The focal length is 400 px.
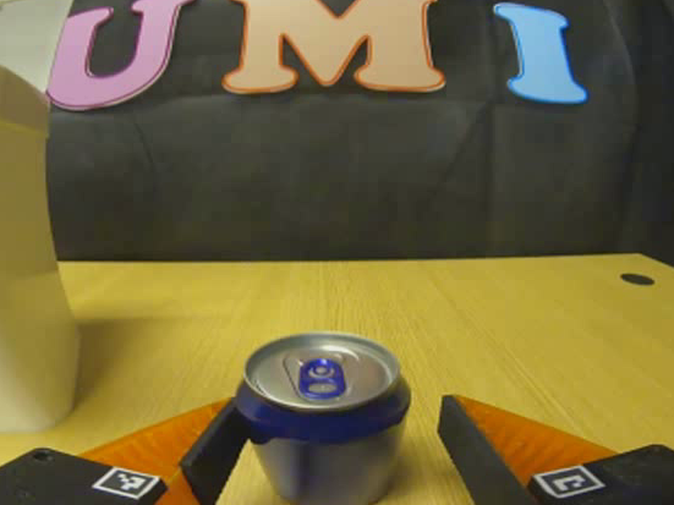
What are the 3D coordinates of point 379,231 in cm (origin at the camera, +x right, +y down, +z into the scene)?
(7.3, -4.0, 65.8)

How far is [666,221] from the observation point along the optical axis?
0.528 meters

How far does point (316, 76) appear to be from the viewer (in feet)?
1.798

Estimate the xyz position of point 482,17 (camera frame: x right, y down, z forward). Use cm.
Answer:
(23.8, -44.5, 49.8)

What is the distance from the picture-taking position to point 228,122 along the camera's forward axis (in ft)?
1.893

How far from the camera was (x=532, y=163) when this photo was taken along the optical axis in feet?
1.864

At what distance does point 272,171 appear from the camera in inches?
24.08

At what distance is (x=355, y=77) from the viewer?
21.59 inches

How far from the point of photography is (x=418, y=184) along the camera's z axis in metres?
0.622

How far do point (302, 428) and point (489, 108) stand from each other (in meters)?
0.611

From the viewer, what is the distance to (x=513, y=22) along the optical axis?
49.0cm

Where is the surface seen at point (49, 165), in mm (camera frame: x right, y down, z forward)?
(-562, -192, 584)

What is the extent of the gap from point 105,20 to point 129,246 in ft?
1.634

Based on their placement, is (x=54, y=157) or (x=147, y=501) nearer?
(x=147, y=501)

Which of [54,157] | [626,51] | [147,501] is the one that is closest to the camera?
[147,501]

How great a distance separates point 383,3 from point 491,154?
33.8cm

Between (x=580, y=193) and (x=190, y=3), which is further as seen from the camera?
(x=580, y=193)

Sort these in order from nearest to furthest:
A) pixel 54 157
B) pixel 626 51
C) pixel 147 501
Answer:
pixel 147 501
pixel 626 51
pixel 54 157

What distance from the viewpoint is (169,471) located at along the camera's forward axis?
8.4cm

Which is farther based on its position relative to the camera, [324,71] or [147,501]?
[324,71]

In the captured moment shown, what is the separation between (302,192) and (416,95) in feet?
0.848

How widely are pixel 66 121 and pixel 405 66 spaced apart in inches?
24.19

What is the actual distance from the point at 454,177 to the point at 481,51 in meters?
0.252
